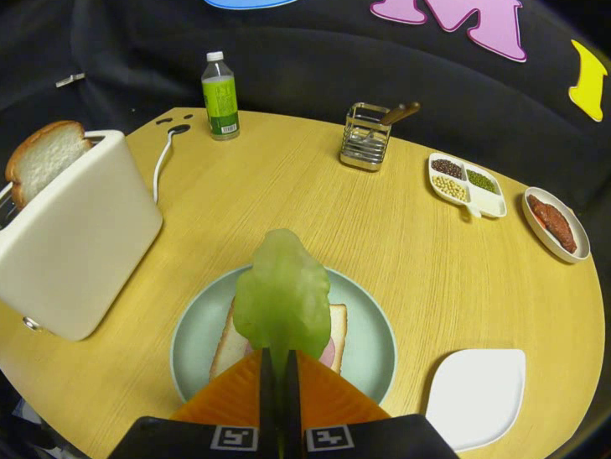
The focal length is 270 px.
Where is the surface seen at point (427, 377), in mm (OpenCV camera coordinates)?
(122, 159, 210)

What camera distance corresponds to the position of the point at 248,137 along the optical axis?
0.540 metres

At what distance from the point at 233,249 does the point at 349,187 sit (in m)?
0.217

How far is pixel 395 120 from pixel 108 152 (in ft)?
1.184

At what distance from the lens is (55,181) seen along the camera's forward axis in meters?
0.150

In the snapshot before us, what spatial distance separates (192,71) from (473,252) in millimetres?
805

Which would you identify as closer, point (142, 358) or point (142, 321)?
point (142, 358)

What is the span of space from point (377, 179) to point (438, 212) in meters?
0.121

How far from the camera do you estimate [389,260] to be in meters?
0.319

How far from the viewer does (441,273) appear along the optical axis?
0.308m

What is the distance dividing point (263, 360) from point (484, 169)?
2.088 ft

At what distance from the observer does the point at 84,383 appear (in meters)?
0.162

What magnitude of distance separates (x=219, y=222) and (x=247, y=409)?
0.984 ft

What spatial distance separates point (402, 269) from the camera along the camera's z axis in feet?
1.015

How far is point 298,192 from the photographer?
0.409 metres

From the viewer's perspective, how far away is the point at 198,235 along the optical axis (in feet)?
1.080

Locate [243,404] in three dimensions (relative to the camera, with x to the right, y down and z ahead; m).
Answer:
(-0.022, 0.075, 0.082)

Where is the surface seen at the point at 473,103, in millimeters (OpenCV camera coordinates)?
(388, -334, 478)

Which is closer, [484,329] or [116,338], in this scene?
[116,338]

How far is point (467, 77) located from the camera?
43.5cm

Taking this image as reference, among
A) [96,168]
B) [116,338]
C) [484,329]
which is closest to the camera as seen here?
[96,168]

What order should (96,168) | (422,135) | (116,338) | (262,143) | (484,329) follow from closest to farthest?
1. (96,168)
2. (116,338)
3. (484,329)
4. (262,143)
5. (422,135)

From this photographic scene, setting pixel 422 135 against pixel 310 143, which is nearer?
pixel 310 143
